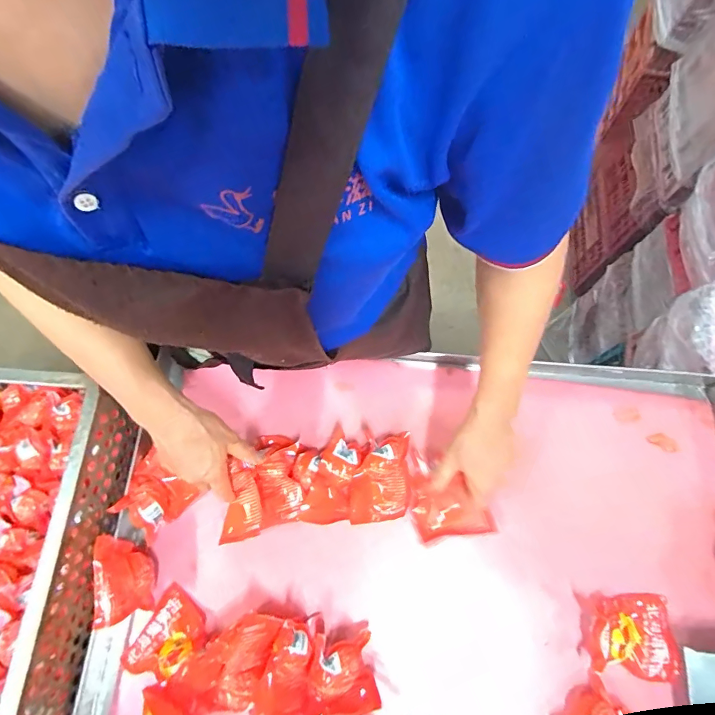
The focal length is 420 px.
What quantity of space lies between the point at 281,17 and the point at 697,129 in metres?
1.116

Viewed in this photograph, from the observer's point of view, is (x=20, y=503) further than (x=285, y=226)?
Yes

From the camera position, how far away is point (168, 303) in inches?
10.11

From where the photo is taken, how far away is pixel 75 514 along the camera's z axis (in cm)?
52.1

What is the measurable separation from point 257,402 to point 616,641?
1.755ft

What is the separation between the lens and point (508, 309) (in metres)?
0.400

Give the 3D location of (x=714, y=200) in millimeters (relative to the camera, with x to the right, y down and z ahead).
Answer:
(664, -291, 789)

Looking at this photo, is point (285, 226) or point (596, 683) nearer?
point (285, 226)

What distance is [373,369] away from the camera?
654mm

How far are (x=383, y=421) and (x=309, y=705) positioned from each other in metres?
0.346

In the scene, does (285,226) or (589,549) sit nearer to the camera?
(285,226)

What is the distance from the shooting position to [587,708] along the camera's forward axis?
0.491m

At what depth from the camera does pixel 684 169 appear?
915mm

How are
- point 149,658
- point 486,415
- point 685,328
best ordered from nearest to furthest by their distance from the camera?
point 486,415, point 149,658, point 685,328

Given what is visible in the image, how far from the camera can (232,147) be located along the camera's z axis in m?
0.159

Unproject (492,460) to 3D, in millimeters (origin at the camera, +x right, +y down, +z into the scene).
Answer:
(158, 121, 497)

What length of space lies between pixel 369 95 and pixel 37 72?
119 mm

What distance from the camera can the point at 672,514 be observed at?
1.813 feet

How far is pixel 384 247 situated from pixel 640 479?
1.803 feet

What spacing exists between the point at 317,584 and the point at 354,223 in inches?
19.80

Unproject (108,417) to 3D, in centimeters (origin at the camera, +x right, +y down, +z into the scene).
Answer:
(-33.2, 8.0, 56.5)

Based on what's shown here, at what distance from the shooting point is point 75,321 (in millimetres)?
402

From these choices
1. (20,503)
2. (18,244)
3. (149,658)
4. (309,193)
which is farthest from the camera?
(20,503)
